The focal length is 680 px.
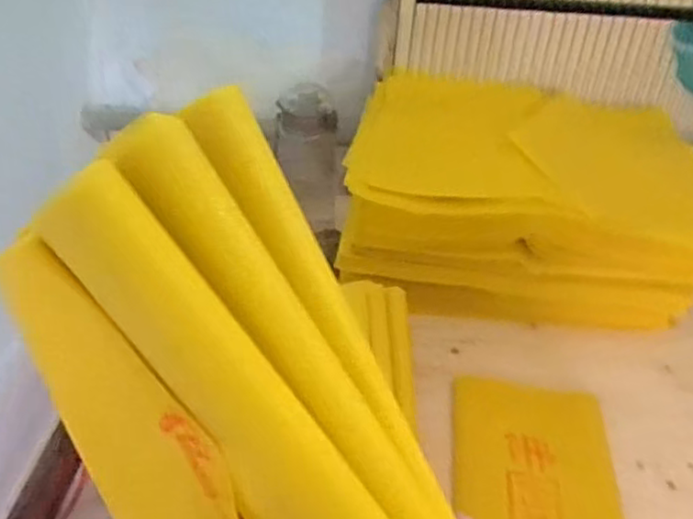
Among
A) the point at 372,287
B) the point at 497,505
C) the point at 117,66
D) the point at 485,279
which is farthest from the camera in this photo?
the point at 117,66

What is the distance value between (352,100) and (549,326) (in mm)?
448

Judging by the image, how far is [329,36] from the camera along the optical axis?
97.9cm

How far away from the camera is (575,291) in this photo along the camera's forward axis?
28.55 inches

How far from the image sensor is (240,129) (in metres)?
0.167

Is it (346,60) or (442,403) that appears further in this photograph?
(346,60)

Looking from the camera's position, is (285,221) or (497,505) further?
(497,505)

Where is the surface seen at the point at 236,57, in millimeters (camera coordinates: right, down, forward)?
(-165, -303, 1021)

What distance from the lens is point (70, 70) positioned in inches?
39.05

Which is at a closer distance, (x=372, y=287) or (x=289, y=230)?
(x=289, y=230)

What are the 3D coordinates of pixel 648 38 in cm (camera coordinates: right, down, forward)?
(38.3, -28.1, 88.5)

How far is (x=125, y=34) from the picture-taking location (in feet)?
3.321

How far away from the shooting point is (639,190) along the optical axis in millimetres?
676

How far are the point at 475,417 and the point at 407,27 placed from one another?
0.507 metres

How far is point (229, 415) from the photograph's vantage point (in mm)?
153

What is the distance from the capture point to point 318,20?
3.203 ft

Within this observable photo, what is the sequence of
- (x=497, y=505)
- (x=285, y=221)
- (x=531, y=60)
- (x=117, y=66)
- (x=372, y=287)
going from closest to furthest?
(x=285, y=221) → (x=497, y=505) → (x=372, y=287) → (x=531, y=60) → (x=117, y=66)

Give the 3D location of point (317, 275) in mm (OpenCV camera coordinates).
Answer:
(-7, 4, 172)

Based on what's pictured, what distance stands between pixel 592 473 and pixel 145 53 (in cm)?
83.7

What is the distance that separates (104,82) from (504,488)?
2.691ft

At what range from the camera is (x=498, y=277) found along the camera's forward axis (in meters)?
0.724

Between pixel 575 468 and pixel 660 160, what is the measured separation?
1.104 ft

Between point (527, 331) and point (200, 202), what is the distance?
645 mm
